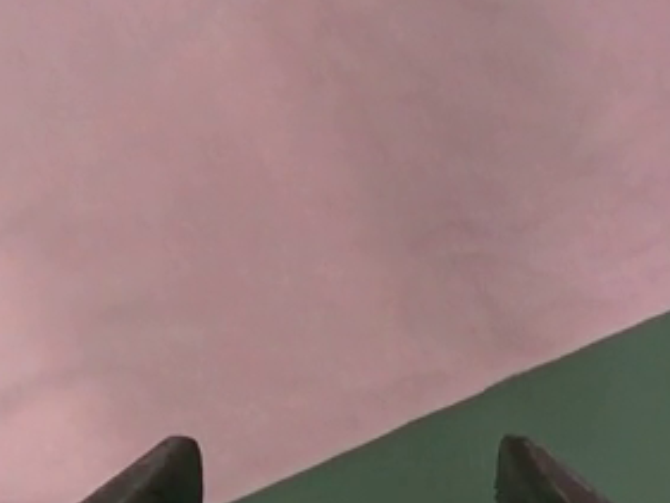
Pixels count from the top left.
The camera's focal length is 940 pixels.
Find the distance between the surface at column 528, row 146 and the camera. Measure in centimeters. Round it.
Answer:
Around 21 centimetres
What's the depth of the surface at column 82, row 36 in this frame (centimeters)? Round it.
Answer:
Around 24 centimetres
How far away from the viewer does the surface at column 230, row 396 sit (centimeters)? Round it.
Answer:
Around 25 centimetres
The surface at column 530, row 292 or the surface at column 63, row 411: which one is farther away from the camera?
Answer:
The surface at column 63, row 411
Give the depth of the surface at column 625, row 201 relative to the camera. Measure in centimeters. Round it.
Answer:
Around 21 centimetres
